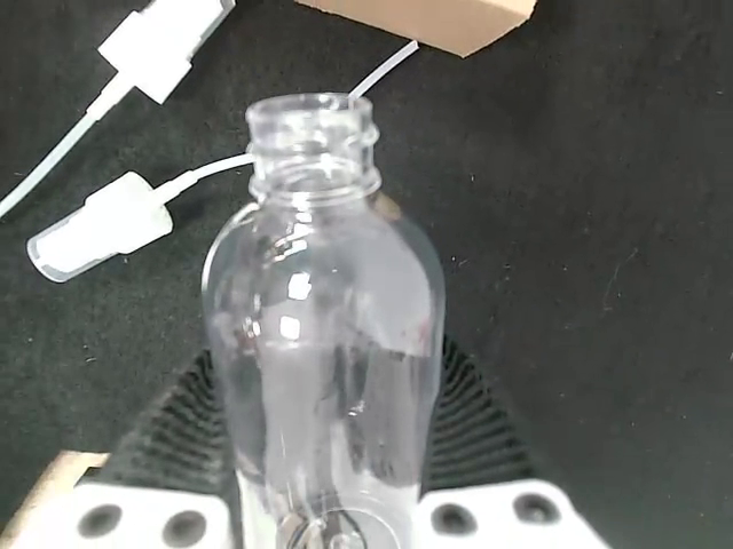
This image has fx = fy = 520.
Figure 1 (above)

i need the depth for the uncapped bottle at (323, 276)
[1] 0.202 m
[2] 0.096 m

[2]

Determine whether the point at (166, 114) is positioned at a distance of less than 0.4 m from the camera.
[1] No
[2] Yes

[2]

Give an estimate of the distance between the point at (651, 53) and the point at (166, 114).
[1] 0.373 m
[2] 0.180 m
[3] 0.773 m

[2]

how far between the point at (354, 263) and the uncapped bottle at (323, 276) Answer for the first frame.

0.006 m.

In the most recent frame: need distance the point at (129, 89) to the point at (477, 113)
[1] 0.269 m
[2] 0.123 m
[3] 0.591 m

[2]

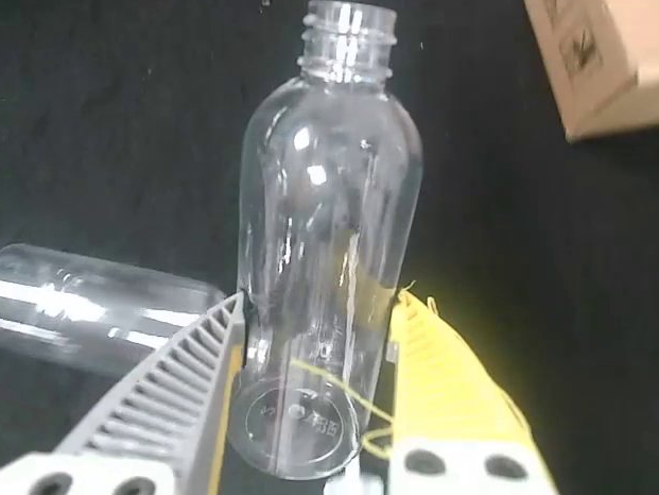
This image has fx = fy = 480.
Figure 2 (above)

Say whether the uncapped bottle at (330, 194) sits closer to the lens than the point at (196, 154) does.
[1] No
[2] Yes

[2]

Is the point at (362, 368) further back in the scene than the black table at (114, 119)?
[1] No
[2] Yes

[1]

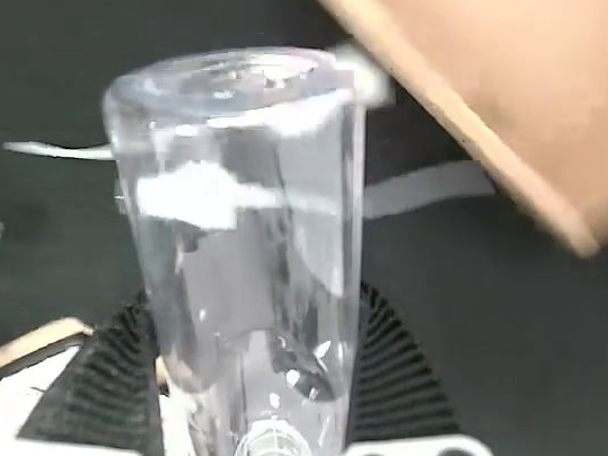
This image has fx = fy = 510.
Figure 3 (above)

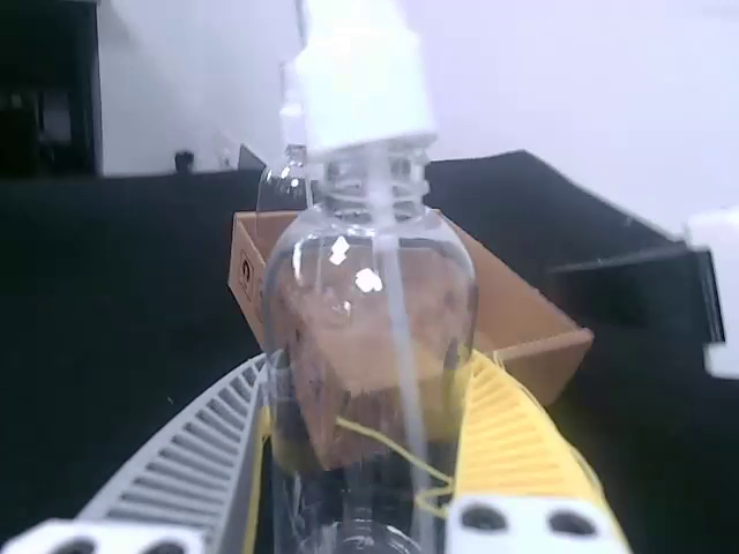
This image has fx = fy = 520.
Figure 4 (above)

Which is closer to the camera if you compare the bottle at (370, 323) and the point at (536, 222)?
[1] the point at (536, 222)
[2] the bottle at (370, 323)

[2]

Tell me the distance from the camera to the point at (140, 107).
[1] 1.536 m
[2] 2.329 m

[1]

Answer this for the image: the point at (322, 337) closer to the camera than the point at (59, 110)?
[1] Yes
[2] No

[1]

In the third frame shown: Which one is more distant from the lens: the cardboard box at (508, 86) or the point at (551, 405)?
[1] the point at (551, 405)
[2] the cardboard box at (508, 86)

[1]

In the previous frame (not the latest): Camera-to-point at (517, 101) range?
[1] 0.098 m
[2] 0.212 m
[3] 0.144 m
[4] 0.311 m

[2]

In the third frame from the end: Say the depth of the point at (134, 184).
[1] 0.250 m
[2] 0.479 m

[1]

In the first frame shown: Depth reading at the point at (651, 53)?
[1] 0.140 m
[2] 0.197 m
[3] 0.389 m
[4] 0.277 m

[2]

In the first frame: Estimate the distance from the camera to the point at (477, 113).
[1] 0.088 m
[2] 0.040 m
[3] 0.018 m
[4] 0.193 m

[4]

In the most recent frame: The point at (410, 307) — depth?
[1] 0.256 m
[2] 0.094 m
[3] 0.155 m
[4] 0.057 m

[2]

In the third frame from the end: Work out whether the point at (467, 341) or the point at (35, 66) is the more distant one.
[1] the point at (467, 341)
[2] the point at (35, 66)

[2]

